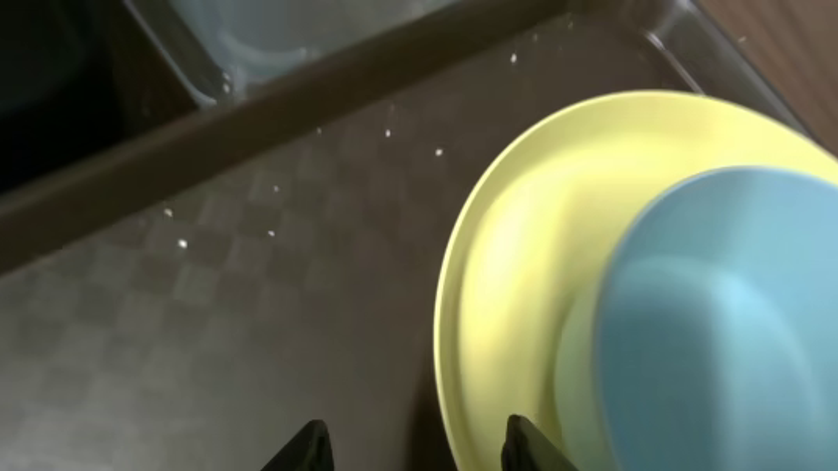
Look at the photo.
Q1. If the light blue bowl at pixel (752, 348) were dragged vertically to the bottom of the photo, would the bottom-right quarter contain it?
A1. yes

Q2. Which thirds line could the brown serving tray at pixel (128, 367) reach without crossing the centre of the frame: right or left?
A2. left

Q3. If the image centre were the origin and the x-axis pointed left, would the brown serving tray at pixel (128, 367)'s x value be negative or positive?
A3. positive

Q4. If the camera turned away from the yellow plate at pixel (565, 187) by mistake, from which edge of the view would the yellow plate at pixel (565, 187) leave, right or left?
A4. right

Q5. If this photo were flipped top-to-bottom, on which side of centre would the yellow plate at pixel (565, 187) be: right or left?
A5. right

